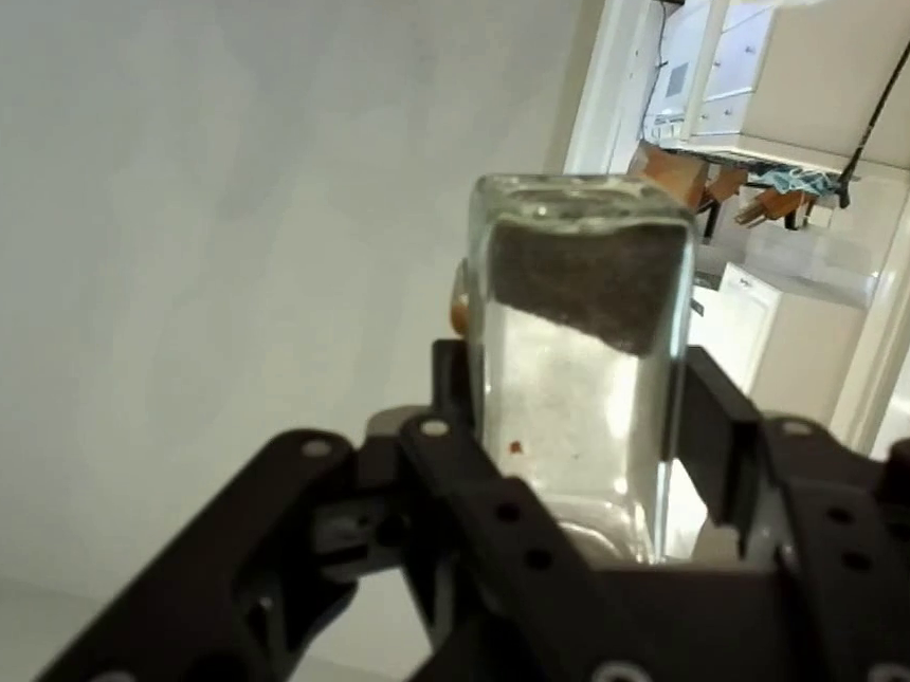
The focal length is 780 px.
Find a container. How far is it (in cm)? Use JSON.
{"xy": [565, 429], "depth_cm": 15.2}
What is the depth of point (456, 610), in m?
0.10
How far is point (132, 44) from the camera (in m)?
1.77
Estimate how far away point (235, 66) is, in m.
1.76
